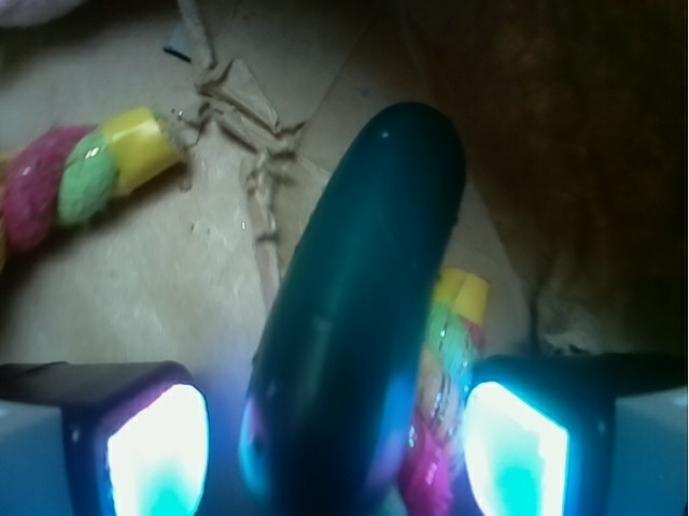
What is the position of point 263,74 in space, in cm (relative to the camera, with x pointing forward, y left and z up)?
(8.8, 1.6, 4.8)

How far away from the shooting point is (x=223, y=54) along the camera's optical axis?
85mm

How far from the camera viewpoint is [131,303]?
0.240 ft

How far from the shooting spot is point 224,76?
84mm

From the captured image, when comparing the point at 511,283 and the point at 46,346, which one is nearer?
the point at 46,346

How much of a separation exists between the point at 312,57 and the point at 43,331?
0.090 metres

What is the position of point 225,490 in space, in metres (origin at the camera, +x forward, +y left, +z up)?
(0.071, 0.021, -0.048)

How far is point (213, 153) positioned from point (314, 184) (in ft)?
0.082

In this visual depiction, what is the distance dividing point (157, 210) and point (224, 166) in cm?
1.8

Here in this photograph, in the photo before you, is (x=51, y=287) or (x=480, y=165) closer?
(x=51, y=287)

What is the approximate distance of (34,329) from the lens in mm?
68

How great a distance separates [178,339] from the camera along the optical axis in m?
0.073

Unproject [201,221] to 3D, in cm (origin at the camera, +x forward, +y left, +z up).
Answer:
(7.9, 2.8, 0.9)

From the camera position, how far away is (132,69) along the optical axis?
83 millimetres

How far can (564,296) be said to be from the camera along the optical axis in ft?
0.293

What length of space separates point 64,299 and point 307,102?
72 millimetres

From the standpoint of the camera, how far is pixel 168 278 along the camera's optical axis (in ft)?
0.247

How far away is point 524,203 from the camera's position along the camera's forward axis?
3.69 inches

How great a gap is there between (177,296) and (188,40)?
2.50 inches
